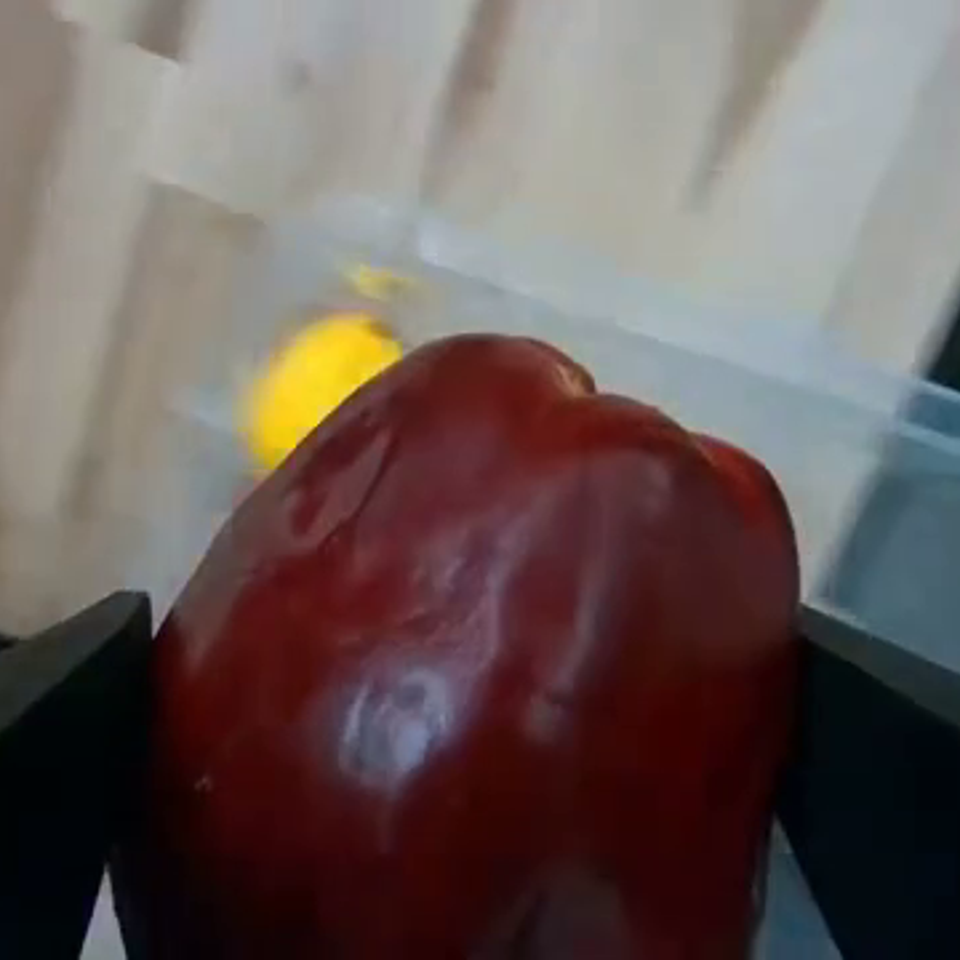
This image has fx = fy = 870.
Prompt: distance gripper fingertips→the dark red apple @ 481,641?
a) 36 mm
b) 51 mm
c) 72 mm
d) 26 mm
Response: a

